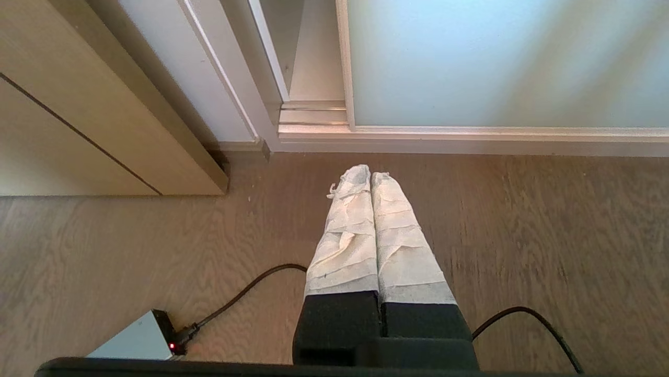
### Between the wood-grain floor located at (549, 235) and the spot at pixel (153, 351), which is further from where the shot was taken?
The wood-grain floor located at (549, 235) sits farther back.

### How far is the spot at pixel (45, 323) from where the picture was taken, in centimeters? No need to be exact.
Somewhere near 71cm.

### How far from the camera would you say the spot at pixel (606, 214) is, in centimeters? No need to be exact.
The depth is 73cm.

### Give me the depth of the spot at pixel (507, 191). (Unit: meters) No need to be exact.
Somewhere near 0.77m.

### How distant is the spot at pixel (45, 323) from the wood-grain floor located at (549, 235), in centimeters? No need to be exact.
Around 108cm.

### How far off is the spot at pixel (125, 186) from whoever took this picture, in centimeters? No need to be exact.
Close to 75cm.

